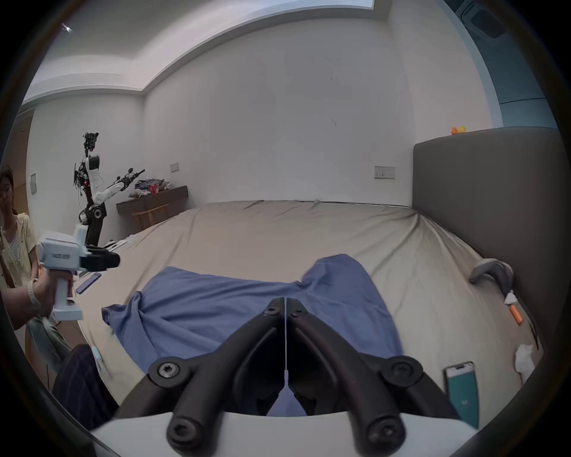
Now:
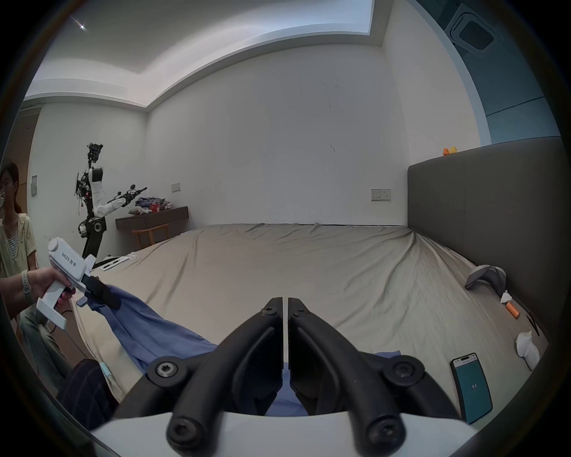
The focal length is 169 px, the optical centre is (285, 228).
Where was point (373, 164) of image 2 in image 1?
[377, 140]
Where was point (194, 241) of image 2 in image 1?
[192, 220]
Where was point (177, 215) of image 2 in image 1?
[176, 195]
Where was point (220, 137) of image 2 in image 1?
[217, 114]
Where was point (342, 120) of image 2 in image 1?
[344, 94]
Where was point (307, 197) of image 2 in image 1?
[307, 173]
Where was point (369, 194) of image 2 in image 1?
[372, 171]
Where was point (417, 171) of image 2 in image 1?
[423, 150]
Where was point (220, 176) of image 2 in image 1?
[218, 153]
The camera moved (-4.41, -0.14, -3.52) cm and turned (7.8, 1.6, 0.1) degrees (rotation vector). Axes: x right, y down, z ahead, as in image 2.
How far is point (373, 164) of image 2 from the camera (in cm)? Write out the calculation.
Same point in image 1: (377, 140)
Lens distortion: too large to triangulate
Estimated depth ≈ 118.2 cm
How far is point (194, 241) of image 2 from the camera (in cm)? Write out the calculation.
Same point in image 1: (192, 220)
Lens distortion: too large to triangulate
Estimated depth ≈ 111.5 cm
